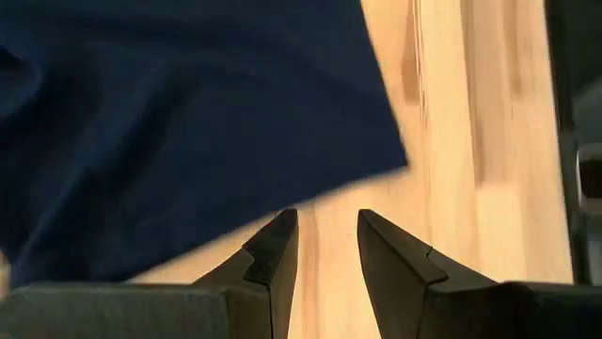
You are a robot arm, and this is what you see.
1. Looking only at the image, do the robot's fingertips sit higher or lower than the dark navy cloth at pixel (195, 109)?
lower
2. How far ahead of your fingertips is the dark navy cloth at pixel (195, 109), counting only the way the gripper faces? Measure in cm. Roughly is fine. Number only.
6
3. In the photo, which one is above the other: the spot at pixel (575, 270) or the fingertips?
the fingertips
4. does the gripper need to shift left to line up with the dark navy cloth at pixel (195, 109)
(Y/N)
Y
